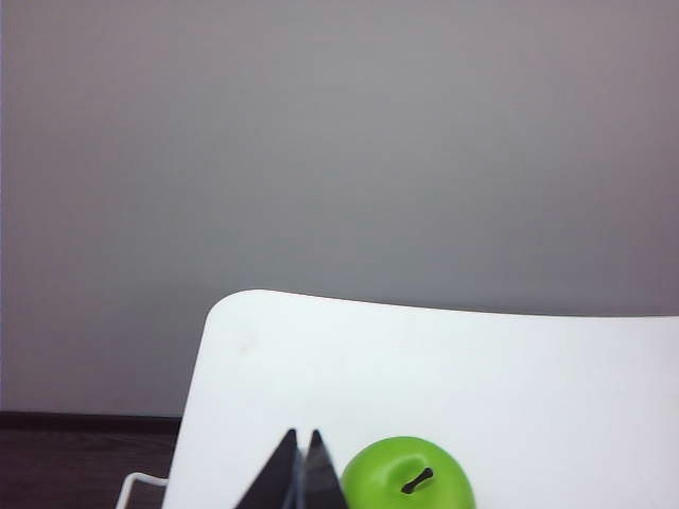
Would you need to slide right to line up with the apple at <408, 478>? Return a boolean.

True

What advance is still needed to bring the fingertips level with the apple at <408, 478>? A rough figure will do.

11cm

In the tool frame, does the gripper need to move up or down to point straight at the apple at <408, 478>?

Down

